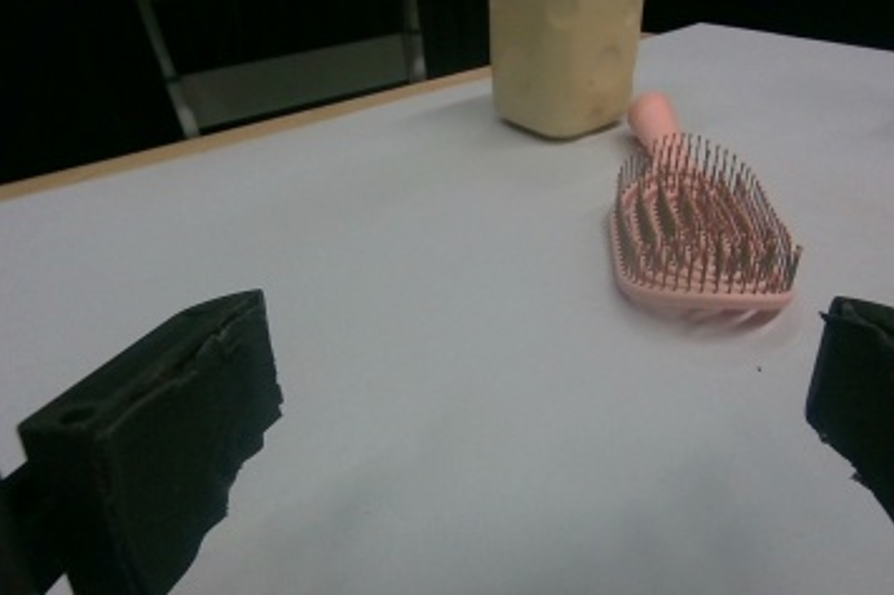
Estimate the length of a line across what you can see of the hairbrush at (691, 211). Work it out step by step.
Real size ≈ 8.4 cm
Edges: (616, 195), (790, 233)
Apparent size = √((790 − 616)² + (233 − 195)²) = 178 px
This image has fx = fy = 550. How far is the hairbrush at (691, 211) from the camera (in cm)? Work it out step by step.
Distance from the camera = focal length × real size ÷ apparent size = 550 × 8.4 ÷ 178 = 26.0 cm
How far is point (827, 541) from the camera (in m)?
0.149
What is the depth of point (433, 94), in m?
0.483
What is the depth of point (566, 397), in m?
0.194
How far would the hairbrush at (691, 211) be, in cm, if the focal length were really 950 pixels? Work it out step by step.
Distance from the camera = focal length × real size ÷ apparent size = 950 × 8.4 ÷ 178 = 44.8 cm
